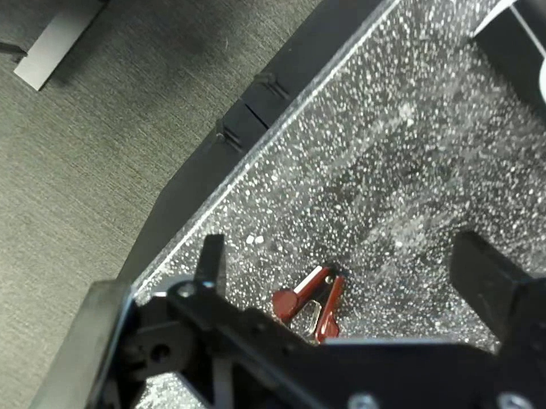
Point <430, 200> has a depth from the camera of 0.322 metres.
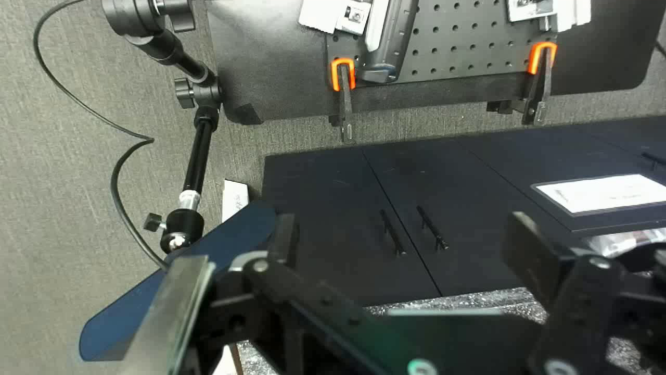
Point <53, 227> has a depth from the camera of 1.375 metres.
